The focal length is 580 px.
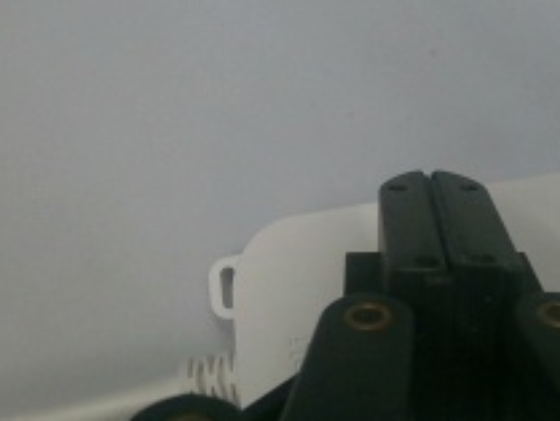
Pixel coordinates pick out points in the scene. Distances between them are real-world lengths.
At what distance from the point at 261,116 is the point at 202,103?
0.060ft

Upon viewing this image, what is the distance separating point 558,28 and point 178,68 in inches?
4.39

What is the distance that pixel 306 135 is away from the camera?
0.537 feet

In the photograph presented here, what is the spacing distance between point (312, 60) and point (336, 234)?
6.4 cm

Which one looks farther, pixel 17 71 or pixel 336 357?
pixel 17 71

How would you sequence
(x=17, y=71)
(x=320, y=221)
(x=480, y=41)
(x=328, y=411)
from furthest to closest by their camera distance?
(x=17, y=71) → (x=480, y=41) → (x=320, y=221) → (x=328, y=411)

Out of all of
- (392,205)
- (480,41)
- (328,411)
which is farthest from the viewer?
(480,41)

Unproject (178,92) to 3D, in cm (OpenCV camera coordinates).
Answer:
(-2.9, -3.5, 17.5)

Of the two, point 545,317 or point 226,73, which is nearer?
point 545,317

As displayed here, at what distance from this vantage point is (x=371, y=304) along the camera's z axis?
0.247ft

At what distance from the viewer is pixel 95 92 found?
0.180 m

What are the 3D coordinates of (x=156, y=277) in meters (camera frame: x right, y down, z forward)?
(-0.032, 0.018, 0.164)

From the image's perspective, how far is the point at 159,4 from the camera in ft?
0.599

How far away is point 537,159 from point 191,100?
0.326ft

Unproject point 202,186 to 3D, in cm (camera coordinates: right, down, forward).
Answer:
(-2.1, -0.7, 16.7)

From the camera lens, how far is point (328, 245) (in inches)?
4.96

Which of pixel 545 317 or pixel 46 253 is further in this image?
pixel 46 253

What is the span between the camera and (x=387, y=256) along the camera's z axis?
0.080m

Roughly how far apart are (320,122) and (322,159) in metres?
0.011

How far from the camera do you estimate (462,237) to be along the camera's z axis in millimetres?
82

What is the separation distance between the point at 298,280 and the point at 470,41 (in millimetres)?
88

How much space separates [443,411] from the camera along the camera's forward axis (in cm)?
7.7

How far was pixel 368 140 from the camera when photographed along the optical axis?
160 millimetres
